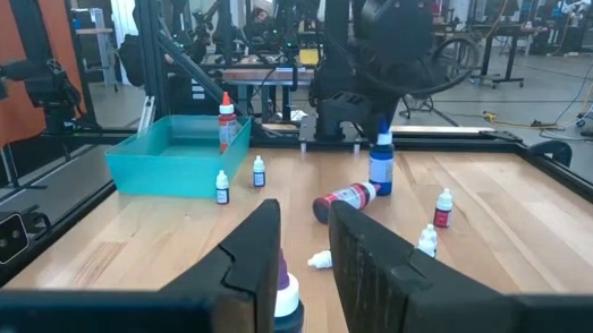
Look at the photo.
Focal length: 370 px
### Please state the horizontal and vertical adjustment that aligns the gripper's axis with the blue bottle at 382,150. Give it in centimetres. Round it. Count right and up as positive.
15, -12

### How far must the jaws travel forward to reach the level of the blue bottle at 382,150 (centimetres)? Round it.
40

